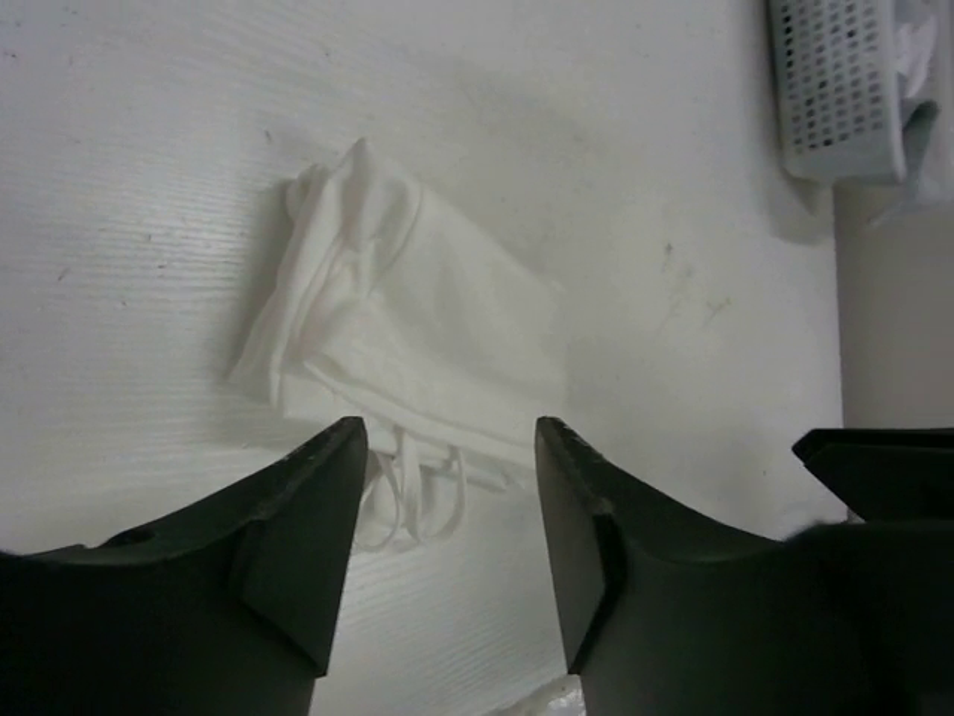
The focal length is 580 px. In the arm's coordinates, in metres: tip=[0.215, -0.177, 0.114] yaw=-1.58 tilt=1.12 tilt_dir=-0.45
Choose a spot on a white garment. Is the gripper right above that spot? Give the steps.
White garment: pixel (403, 321)
Spot straight below the gripper: (274, 423)
Error right in the picture ≈ 0.042 m
Error up in the picture ≈ 0.041 m
Picture right, in the arm's axes = (cos(yaw), sin(yaw)) = (cos(-1.58), sin(-1.58)) = (-0.009, -1.000)
Picture up, in the arm's axes = (-sin(yaw), cos(yaw)) = (1.000, -0.009)
Move = error right * picture right + error up * picture up = 0.042 * (-0.009, -1.000) + 0.041 * (1.000, -0.009) = (0.041, -0.042) m
Target = tip + move = (0.215, -0.177) + (0.041, -0.042) = (0.256, -0.219) m
Length of the move = sqrt(0.041^2 + (-0.042)^2) = 0.059 m
Lined up (within 0.02 m)? 0.059 >= 0.02, so no
